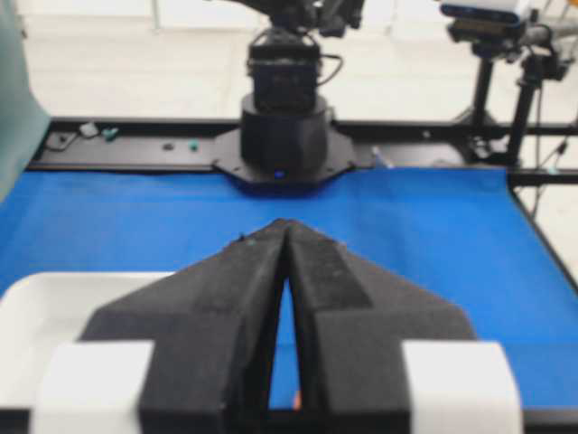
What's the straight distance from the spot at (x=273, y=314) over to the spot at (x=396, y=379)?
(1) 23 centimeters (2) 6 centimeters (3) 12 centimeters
(2) 6 centimeters
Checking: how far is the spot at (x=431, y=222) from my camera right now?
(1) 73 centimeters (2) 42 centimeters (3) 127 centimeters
(1) 73 centimeters
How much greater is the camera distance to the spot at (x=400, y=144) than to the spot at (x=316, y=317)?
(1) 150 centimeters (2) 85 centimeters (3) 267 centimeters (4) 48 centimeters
(2) 85 centimeters
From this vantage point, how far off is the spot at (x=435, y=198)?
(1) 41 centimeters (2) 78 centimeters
(2) 78 centimeters
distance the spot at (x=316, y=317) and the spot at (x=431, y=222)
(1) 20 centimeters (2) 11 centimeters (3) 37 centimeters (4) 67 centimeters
(4) 67 centimeters
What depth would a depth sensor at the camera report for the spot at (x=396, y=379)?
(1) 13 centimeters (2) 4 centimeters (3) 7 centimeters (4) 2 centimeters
(3) 7 centimeters
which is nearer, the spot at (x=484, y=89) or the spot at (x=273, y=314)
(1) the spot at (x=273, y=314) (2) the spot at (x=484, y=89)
(1) the spot at (x=273, y=314)
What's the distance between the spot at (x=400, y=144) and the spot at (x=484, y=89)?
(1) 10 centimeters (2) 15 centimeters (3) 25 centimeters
(2) 15 centimeters
